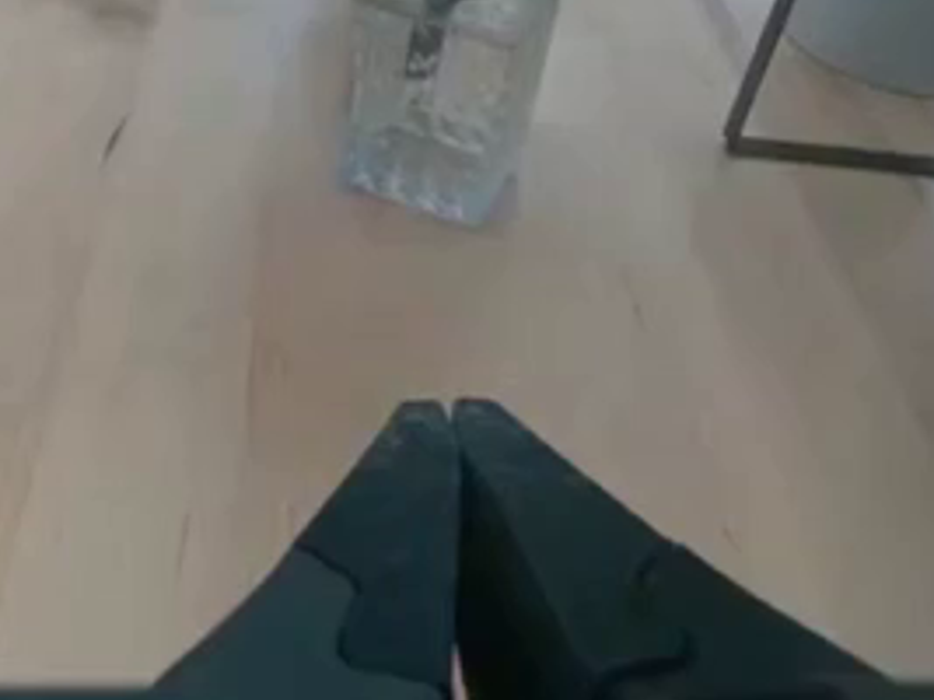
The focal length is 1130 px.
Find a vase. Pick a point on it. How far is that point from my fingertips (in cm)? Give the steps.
Where the fingertips would meet: pixel (459, 464), depth ~ 10.9 cm
Vase: pixel (446, 54), depth ~ 34.5 cm
Forward = object depth - fingertip depth = 34.5 - 10.9 = 23.6 cm
Right of the fingertips ~ 1.9 cm
Down from the fingertips ~ -8.5 cm
Distance = sqrt(forward**2 + right**2 + down**2) = sqrt(23.6**2 + 1.9**2 + (-8.5)**2) = 25.2 cm
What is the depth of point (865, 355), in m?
0.332
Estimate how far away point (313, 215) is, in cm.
35.1
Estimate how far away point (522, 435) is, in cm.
9.7
